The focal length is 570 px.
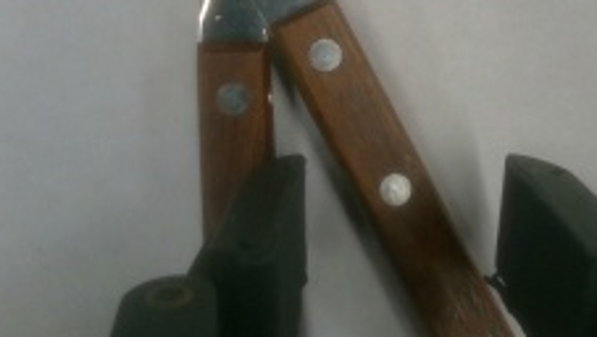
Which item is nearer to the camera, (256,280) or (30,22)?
(256,280)

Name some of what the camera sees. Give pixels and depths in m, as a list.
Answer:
- knife (393, 201): 0.106 m
- fork (232, 114): 0.106 m

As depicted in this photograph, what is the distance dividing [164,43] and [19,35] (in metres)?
0.03

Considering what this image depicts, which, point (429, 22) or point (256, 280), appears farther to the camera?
point (429, 22)

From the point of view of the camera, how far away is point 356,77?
0.10 metres

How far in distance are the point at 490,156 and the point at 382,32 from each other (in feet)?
0.11

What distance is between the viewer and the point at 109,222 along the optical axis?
0.12 m

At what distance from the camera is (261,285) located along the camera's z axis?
2.72 inches

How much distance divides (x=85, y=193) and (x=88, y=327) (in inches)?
1.10

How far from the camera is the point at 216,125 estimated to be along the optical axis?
0.351 ft

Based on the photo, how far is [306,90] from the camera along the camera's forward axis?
0.10 m

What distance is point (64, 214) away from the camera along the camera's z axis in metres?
0.12

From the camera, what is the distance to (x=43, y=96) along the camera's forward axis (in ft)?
0.38

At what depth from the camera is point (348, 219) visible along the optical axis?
0.12 meters

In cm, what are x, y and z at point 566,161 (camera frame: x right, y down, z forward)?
(5.7, -0.1, 11.6)

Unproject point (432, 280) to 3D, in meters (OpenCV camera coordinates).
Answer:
(0.026, 0.021, 0.108)

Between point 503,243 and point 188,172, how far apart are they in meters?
0.06

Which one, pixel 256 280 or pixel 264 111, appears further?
pixel 264 111
